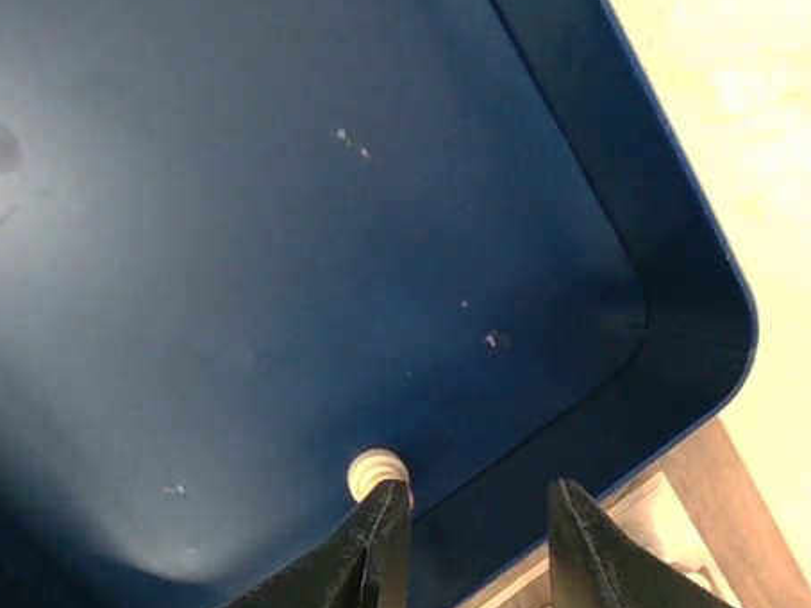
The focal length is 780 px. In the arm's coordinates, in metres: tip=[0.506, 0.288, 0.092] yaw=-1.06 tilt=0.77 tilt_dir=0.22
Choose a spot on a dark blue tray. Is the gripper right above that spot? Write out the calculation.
Dark blue tray: pixel (279, 220)
Going straight down, the gripper lands at: (413, 428)
Gap right in the picture ≈ -0.033 m
Gap up in the picture ≈ 0.055 m
Picture right, in the arm's axes = (cos(yaw), sin(yaw)) = (cos(-1.06), sin(-1.06)) = (0.489, -0.872)
Picture up, in the arm's axes = (-sin(yaw), cos(yaw)) = (0.872, 0.489)
Move = gap right × picture right + gap up × picture up = -0.033 × (0.489, -0.872) + 0.055 × (0.872, 0.489) = (0.032, 0.056) m
New position = tip + move = (0.506, 0.288) + (0.032, 0.056) = (0.538, 0.344) m
Length of the move = √(0.032² + 0.056²) = 0.064 m
Lined up (within 0.02 m)? 0.064 ≥ 0.02, so no
